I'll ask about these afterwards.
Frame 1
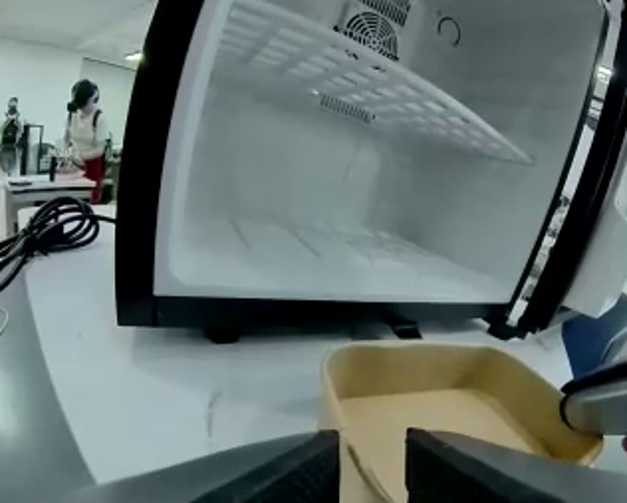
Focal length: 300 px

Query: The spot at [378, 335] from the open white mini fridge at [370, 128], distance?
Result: 287 millimeters
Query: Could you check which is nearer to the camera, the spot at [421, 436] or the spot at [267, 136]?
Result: The spot at [421, 436]
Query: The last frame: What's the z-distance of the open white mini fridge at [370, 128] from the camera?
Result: 402 millimeters
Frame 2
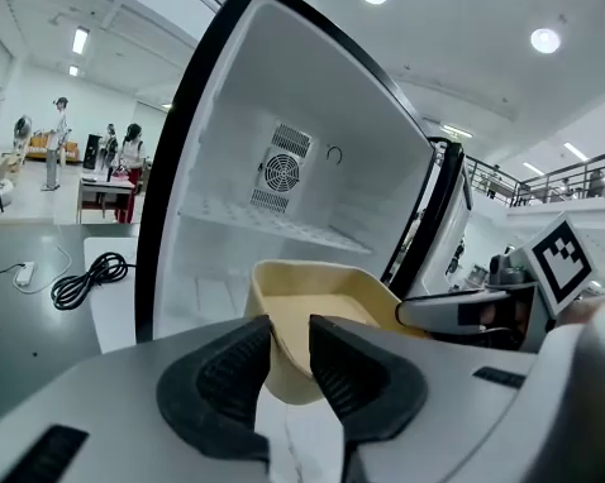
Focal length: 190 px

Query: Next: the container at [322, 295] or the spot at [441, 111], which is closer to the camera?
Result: The container at [322, 295]
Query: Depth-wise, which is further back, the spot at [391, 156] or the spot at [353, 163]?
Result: The spot at [353, 163]
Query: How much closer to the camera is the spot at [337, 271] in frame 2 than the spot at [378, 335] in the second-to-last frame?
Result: 53 millimeters
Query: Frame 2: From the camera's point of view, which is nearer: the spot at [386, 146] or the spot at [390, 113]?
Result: The spot at [390, 113]
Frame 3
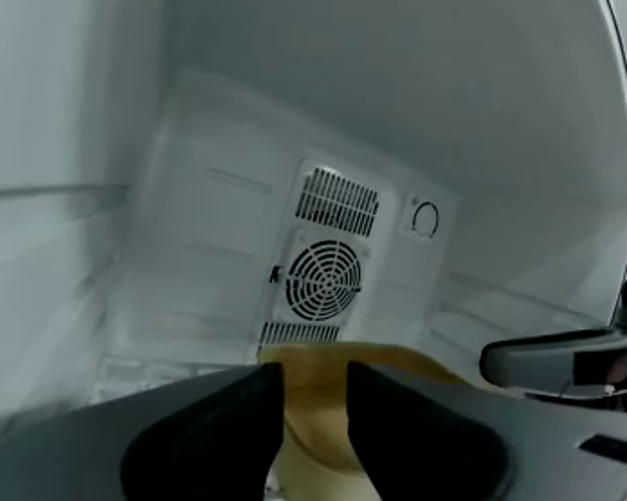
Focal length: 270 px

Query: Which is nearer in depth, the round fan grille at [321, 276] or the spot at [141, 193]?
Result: The spot at [141, 193]
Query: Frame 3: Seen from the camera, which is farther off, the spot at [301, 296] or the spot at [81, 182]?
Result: The spot at [301, 296]
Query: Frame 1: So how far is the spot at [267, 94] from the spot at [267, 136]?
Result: 49 millimeters
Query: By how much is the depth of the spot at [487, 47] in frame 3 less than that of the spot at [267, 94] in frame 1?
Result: 255 millimeters
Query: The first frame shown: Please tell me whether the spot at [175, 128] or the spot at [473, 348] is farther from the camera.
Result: The spot at [473, 348]
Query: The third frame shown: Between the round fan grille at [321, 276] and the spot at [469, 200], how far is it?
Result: 221 millimeters
